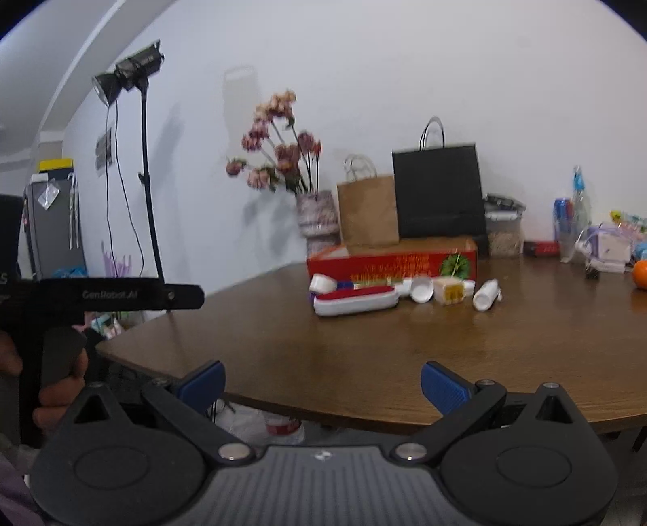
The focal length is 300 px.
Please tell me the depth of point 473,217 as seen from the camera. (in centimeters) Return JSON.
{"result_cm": 74.9}
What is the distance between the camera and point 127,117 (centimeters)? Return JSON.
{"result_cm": 145.4}
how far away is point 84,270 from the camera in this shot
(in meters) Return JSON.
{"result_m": 2.143}
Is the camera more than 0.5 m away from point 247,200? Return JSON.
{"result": true}
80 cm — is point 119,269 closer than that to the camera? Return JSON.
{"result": false}
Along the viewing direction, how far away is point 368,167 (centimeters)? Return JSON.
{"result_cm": 95.2}
